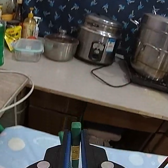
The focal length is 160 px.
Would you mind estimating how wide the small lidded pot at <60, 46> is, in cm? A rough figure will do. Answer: 17
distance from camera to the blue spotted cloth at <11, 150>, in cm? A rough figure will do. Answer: 39
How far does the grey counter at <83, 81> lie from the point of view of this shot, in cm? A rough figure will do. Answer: 70
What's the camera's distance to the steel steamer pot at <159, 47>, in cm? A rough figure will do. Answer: 68
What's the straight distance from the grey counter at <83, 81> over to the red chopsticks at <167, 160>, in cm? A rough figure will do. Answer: 53
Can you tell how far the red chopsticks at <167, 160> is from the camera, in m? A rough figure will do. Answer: 0.21
